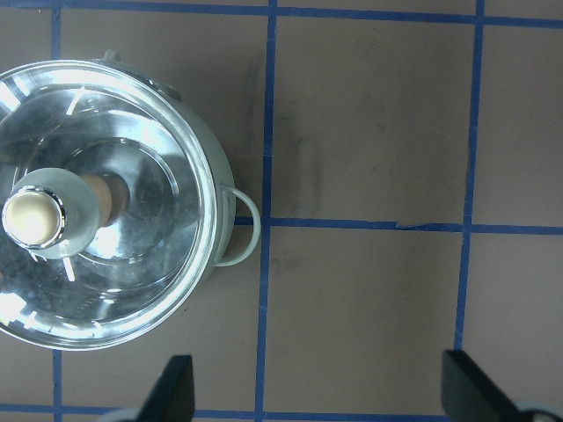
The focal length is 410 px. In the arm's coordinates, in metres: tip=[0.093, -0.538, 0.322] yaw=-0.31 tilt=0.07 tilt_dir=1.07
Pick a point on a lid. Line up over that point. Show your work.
Lid: at (81, 118)
Going straight down, the gripper lands at: (291, 253)
Error right in the image ≈ -0.200 m
Error up in the image ≈ 0.146 m
Image right, in the arm's axes = (cos(yaw), sin(yaw)) = (cos(-0.31), sin(-0.31)) = (0.952, -0.305)
Image up, in the arm's axes = (-sin(yaw), cos(yaw)) = (0.305, 0.952)
Move = error right · image right + error up · image up = -0.200 · (0.952, -0.305) + 0.146 · (0.305, 0.952) = (-0.146, 0.200) m
Target = tip + move = (0.093, -0.538) + (-0.146, 0.200) = (-0.053, -0.338) m
Length of the move = √((-0.146)² + 0.200²) = 0.248 m
Already lined up (within 0.02 m)? 0.248 ≥ 0.02, so no
